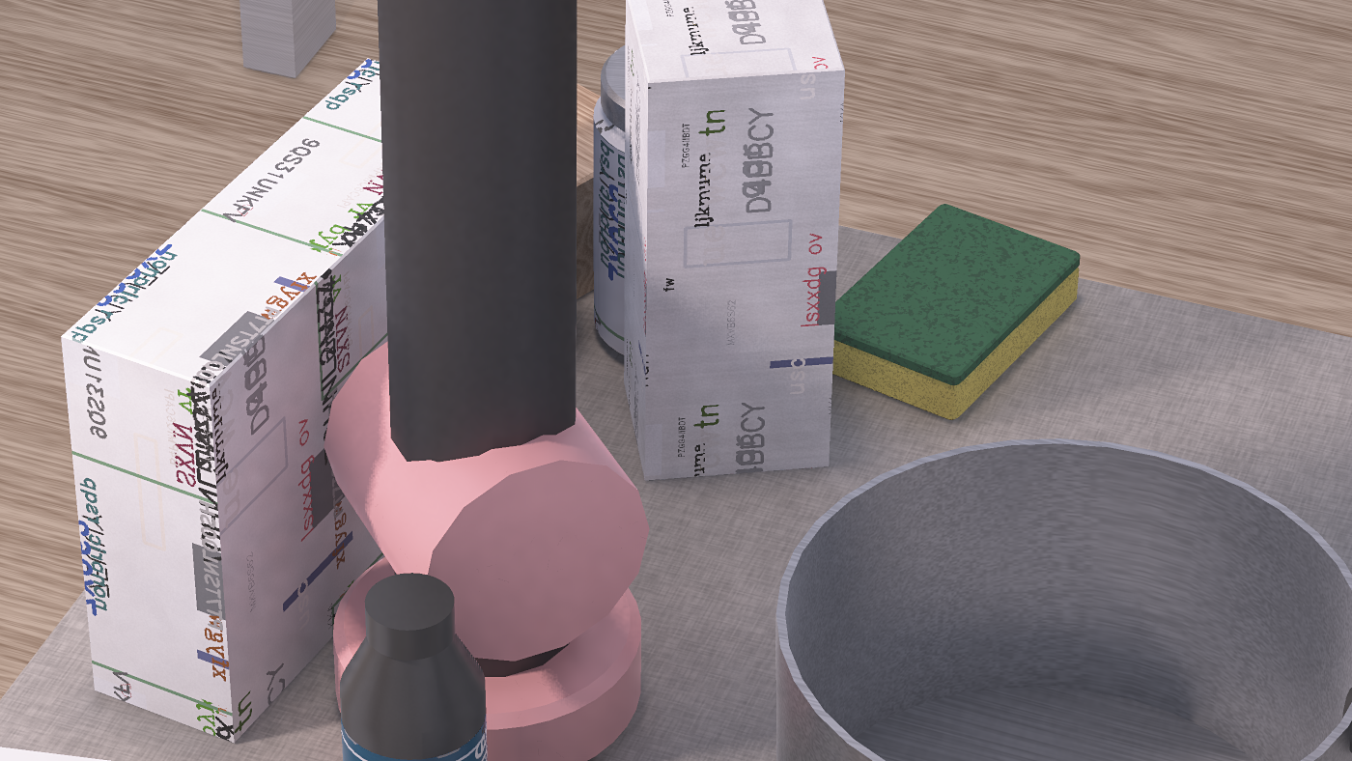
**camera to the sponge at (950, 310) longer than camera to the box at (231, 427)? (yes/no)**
yes

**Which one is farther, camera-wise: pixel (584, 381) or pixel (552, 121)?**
pixel (584, 381)

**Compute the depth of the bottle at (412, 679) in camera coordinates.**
around 141cm

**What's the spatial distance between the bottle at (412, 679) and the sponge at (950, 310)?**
around 38cm

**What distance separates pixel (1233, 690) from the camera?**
around 152cm

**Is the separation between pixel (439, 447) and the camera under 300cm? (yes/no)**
yes

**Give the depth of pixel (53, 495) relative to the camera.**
around 307cm

